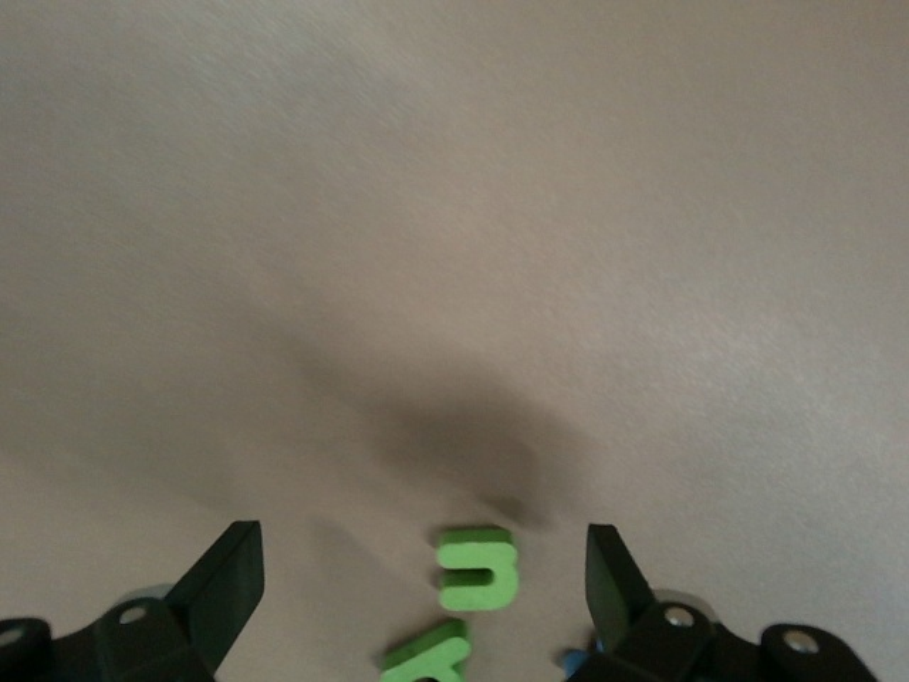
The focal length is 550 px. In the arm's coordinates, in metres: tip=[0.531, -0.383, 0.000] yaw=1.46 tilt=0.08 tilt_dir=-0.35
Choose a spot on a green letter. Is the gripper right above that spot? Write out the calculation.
Green letter: at (475, 569)
Where the gripper would land: (426, 543)
Offset right in the picture: about 0.015 m
Offset up in the picture: about -0.009 m
Picture right, in the arm's axes = (cos(yaw), sin(yaw)) = (cos(1.46), sin(1.46)) = (0.111, 0.994)
Picture up, in the arm's axes = (-sin(yaw), cos(yaw)) = (-0.994, 0.111)
Move = offset right * picture right + offset up * picture up = 0.015 * (0.111, 0.994) + (-0.009) * (-0.994, 0.111) = (0.011, 0.014) m
New position = tip + move = (0.531, -0.383) + (0.011, 0.014) = (0.542, -0.369) m
Length of the move = sqrt(0.011^2 + 0.014^2) = 0.018 m
Lined up (within 0.02 m)? 0.018 < 0.02, so yes
